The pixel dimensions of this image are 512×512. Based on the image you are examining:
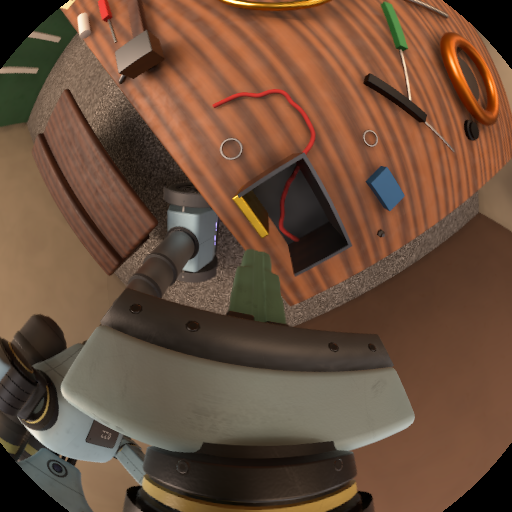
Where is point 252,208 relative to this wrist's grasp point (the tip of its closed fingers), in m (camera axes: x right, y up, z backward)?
(-0.005, 0.082, -0.152)

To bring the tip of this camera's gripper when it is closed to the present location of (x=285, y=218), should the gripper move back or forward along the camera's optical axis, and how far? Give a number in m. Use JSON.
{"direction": "forward", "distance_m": 0.269}

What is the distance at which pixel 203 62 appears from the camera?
0.249 metres

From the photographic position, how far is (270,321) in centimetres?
8.2

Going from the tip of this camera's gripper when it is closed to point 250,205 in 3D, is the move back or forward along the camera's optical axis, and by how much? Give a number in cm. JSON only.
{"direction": "forward", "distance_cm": 15.1}

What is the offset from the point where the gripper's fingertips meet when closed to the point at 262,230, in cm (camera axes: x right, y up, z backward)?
(1.1, 4.6, -15.9)

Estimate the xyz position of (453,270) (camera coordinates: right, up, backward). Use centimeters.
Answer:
(162.2, -11.9, -96.0)

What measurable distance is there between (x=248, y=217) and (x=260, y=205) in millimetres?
92

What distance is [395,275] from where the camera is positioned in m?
1.395

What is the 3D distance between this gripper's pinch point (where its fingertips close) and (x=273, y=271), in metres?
0.353

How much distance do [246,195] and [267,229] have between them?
0.069 m

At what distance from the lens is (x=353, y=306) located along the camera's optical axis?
58.41 inches

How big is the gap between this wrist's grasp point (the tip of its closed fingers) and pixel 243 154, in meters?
0.302

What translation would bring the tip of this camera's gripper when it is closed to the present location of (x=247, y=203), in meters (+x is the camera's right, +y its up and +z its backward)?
(-0.013, 0.087, -0.140)

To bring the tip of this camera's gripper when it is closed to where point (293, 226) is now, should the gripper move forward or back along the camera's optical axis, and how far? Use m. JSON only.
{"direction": "forward", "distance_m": 0.277}

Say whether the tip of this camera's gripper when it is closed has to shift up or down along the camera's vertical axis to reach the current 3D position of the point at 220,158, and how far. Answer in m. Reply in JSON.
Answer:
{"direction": "up", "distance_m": 0.212}

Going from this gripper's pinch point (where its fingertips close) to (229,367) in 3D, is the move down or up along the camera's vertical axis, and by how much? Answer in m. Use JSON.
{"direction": "down", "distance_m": 0.026}

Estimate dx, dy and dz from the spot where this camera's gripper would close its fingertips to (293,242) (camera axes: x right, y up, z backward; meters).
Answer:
(0.089, 0.036, -0.292)

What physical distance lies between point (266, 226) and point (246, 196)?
6.2cm

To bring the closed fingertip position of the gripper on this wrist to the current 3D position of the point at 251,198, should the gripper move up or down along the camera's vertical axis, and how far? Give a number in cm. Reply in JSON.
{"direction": "up", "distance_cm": 11.0}
